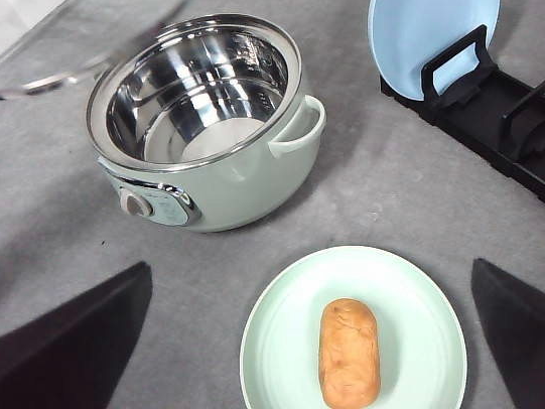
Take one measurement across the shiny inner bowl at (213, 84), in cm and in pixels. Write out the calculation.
Actual size ≈ 21.8 cm
Opposite edges: (115, 148), (284, 35)
Apparent size = √((284 - 115)² + (148 - 35)²) = 203 px
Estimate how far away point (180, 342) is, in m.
0.459
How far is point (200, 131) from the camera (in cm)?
59.5
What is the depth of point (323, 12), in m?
0.753
